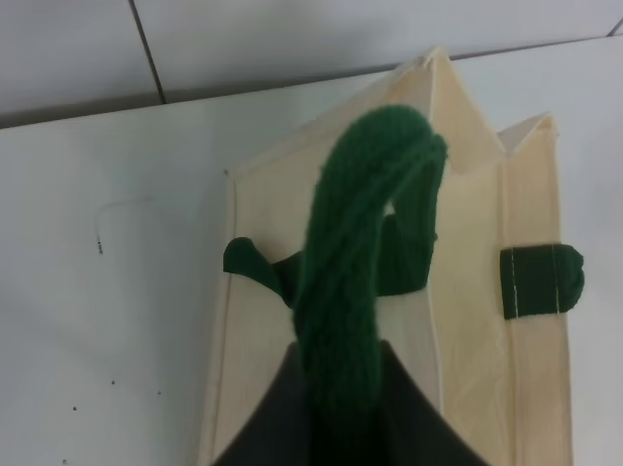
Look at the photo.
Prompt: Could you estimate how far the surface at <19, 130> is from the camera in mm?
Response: Depth: 490 millimetres.

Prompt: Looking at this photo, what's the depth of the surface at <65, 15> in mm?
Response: Somewhere near 397 millimetres.

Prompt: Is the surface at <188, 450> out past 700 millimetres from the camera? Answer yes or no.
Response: no

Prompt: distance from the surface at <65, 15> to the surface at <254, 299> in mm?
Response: It's about 223 millimetres.

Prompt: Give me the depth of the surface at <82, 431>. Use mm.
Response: It's 439 millimetres away.

